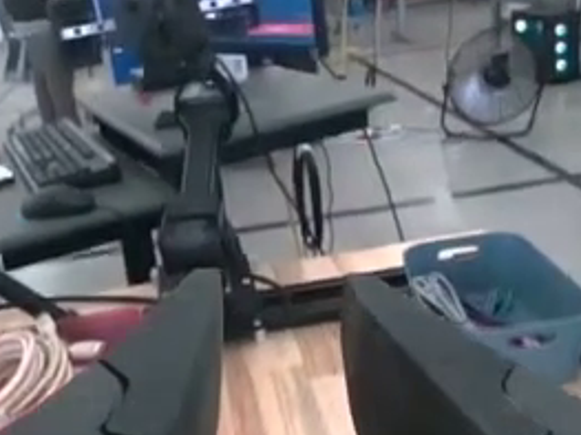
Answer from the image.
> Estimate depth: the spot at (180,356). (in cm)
It's roughly 7.7 centimetres from the lens.
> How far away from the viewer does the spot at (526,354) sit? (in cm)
About 70.9 centimetres from the camera.
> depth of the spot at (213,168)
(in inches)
Somewhere near 34.6 inches.
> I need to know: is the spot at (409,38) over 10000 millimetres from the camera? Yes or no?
no
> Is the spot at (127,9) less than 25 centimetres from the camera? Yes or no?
no
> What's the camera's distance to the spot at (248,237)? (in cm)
Estimated at 316.9 centimetres.
